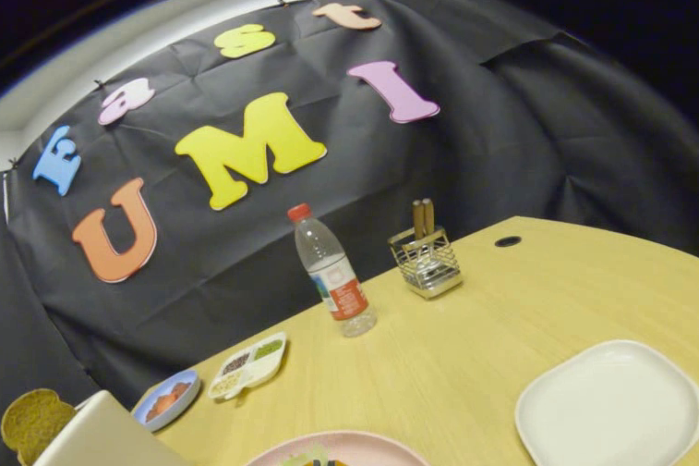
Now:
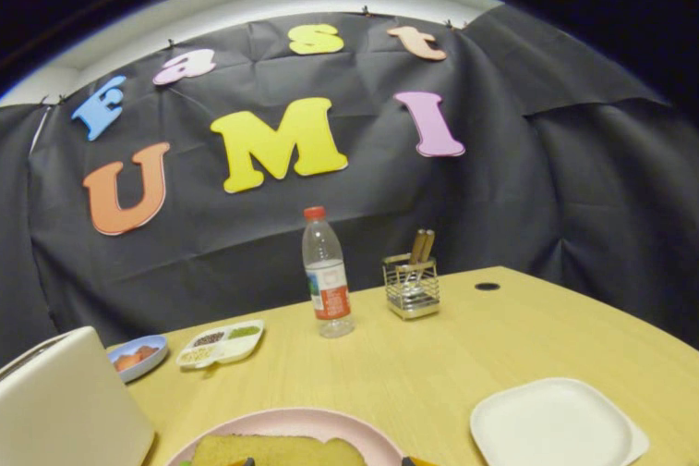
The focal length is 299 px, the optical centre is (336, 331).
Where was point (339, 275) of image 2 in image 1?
[344, 270]
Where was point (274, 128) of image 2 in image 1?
[239, 134]
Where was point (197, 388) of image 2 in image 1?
[231, 419]
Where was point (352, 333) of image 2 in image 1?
[375, 326]
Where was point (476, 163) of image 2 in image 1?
[456, 118]
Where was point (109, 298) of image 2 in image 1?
[136, 342]
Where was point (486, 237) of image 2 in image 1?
[492, 189]
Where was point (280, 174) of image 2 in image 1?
[262, 178]
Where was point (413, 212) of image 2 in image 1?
[409, 182]
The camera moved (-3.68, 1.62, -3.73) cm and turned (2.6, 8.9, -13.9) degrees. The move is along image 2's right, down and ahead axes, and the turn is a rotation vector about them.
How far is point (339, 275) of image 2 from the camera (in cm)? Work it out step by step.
Match in image 1: (344, 270)
Lens distortion: too large to triangulate
Depth by eye ≈ 47.1 cm
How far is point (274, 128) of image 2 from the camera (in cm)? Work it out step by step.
Match in image 1: (239, 134)
Lens distortion: too large to triangulate
Depth by eye ≈ 66.2 cm
